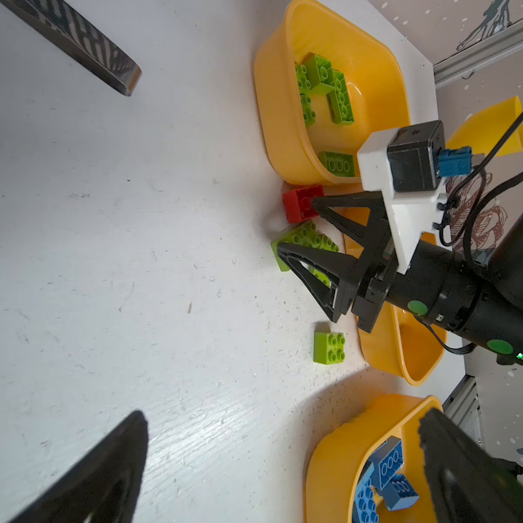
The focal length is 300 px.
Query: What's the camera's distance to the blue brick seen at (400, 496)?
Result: approximately 383 millimeters
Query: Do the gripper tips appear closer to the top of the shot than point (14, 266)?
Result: no
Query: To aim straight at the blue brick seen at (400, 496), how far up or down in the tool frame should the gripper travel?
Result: down by 348 millimeters
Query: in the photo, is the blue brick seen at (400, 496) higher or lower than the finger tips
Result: lower
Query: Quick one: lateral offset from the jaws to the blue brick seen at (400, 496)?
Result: right by 154 millimeters
